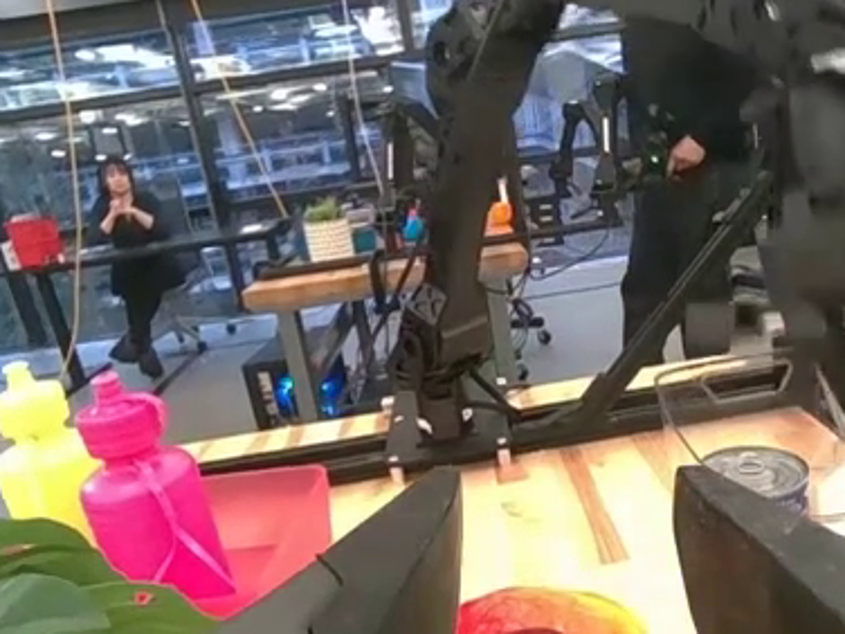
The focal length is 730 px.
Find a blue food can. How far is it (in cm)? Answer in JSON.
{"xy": [767, 468], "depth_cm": 56.1}
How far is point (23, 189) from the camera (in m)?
4.106
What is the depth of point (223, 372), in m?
3.962
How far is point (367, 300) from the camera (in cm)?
196.9
